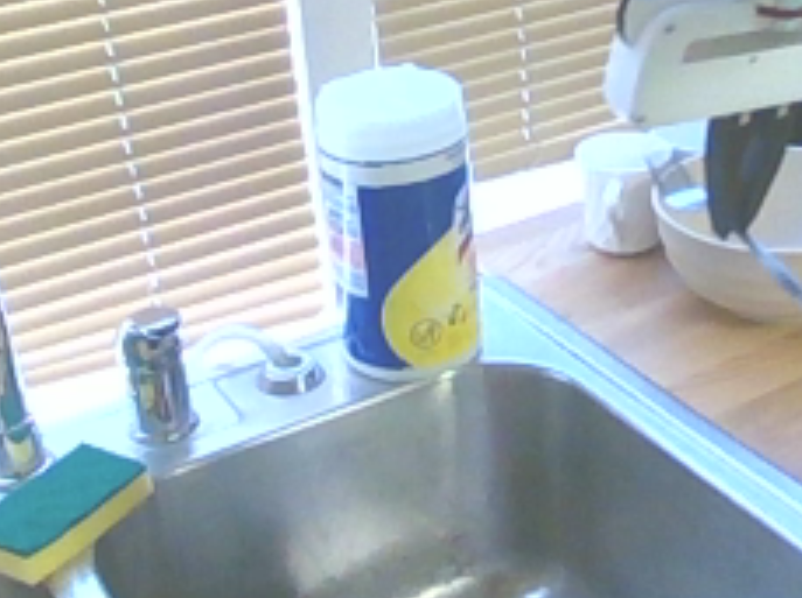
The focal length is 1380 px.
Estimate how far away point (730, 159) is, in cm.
83.9
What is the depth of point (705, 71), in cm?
78.6
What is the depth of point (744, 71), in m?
0.799
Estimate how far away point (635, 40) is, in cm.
76.3
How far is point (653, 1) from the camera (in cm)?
76.3
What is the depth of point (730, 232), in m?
0.872
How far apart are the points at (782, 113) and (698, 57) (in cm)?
8.8
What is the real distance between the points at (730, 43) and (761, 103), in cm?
5.1
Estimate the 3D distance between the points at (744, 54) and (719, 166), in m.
0.085
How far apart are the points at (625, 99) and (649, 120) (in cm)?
2.2
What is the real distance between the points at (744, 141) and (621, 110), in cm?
10.0
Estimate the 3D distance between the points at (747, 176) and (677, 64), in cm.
11.8
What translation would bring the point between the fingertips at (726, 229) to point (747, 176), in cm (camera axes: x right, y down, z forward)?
0.8, -3.4, -2.8
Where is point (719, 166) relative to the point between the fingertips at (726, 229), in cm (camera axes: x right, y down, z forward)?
-1.1, -4.0, -3.7
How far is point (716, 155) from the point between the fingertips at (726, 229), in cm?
6.1
